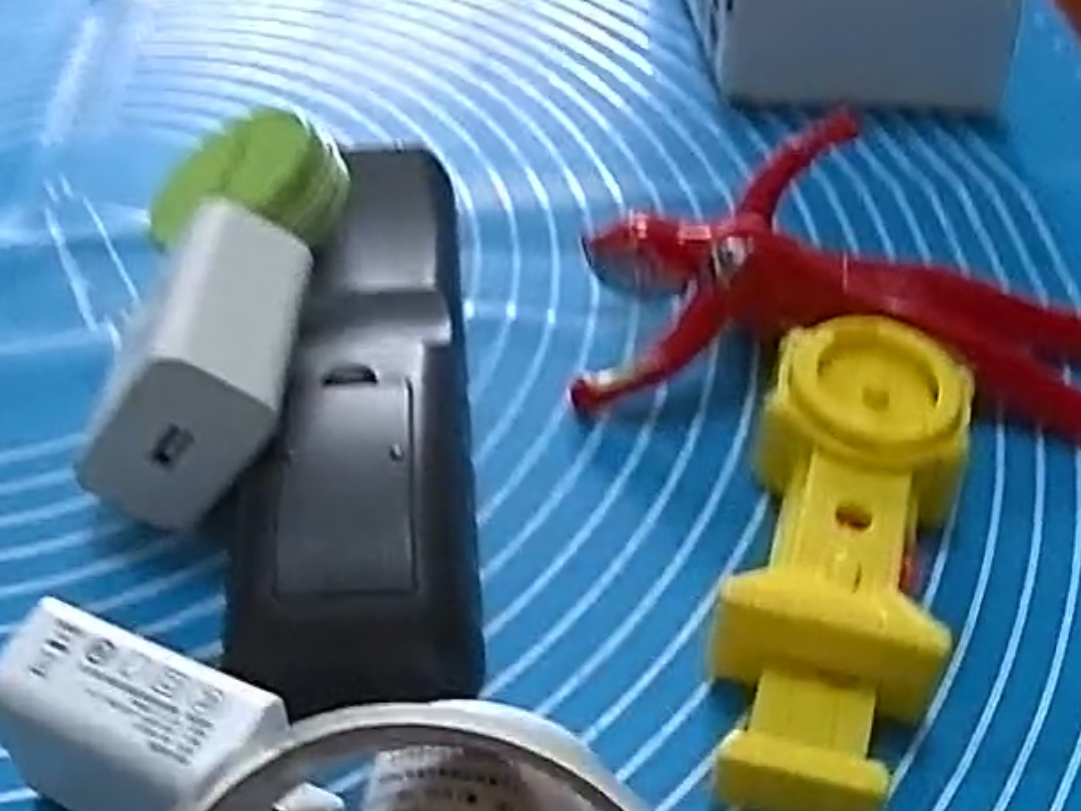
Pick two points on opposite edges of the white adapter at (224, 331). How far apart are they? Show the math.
Actual size ≈ 6.6 cm
Opposite edges: (131, 518), (277, 227)
Size in pixels = √((277 - 131)² + (518 - 227)²) = 326 px
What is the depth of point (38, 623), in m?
0.21
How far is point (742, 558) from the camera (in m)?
0.26
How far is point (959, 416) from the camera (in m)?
0.26
